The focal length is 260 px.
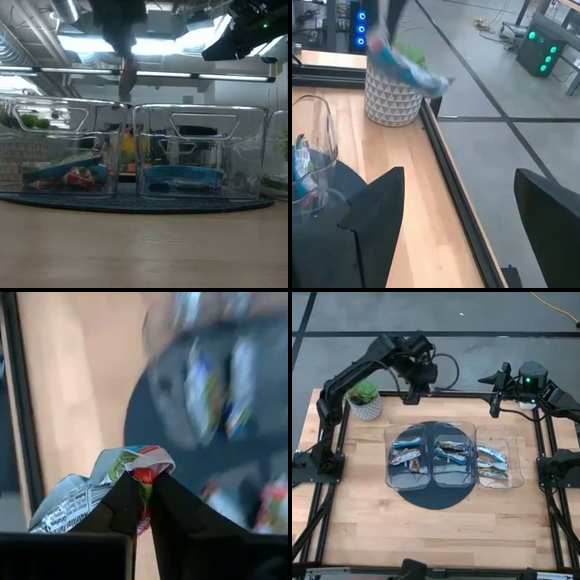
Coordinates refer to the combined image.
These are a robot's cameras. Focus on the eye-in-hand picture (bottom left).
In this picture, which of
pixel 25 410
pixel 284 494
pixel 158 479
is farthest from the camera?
pixel 25 410

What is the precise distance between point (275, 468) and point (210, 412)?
0.11 m

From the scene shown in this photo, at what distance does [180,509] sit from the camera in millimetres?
72

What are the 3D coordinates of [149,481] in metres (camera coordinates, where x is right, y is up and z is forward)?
(0.002, -0.017, 0.096)

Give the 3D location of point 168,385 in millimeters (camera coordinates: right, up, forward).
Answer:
(33, 72, 378)

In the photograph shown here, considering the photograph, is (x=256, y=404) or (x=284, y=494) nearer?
(x=284, y=494)

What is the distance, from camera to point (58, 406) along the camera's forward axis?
0.38 metres

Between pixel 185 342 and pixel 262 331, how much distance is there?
0.10 metres

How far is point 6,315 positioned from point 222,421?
36.6 cm

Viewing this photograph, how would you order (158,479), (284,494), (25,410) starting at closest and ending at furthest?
(158,479) → (284,494) → (25,410)

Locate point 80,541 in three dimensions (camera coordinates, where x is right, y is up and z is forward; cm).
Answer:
(-0.9, -1.4, 3.4)

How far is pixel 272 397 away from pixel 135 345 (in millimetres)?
202

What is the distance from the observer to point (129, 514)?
0.07 meters

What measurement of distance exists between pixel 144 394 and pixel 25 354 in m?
0.20

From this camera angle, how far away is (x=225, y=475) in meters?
0.36

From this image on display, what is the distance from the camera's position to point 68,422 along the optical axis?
374 mm

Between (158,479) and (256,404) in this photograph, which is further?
(256,404)

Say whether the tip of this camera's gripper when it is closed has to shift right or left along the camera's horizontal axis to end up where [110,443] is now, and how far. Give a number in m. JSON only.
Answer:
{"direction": "left", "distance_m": 0.045}

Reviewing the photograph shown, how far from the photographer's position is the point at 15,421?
0.38 meters

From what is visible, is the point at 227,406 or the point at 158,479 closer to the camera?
the point at 158,479

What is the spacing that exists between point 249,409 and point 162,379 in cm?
12.4

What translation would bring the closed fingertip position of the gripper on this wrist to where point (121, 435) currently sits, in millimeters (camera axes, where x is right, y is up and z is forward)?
(-28, 21, 263)

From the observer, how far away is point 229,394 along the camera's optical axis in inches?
14.76

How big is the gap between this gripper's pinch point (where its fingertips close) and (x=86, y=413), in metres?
0.28

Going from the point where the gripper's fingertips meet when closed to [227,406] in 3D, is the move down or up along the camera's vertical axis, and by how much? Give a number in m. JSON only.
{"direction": "up", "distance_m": 0.061}

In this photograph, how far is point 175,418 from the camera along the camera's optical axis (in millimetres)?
372

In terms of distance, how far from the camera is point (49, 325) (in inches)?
15.50
